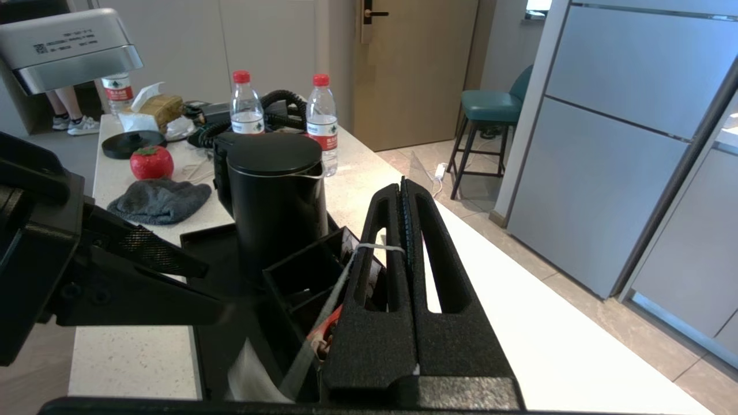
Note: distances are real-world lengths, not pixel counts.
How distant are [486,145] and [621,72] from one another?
1.567 m

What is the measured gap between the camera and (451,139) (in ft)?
10.345

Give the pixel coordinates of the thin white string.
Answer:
(336, 290)

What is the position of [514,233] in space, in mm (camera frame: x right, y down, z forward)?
(723, 120, 1859)

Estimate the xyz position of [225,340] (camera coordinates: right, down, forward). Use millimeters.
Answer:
(-172, 157, 442)

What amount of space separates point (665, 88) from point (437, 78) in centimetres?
183.9

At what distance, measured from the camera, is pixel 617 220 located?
137.0 cm

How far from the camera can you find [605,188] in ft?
4.564

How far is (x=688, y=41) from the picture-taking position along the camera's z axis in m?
1.106

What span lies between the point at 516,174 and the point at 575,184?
0.319 metres

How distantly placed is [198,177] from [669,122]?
1.393m

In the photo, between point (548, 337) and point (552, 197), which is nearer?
point (548, 337)

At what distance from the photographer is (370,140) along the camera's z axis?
2869 mm

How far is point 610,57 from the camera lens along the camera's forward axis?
1.311 m

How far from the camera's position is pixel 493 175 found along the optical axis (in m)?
2.285

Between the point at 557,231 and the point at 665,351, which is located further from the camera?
the point at 557,231

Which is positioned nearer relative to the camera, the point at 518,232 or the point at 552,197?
the point at 552,197

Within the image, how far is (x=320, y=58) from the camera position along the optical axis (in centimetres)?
238.2
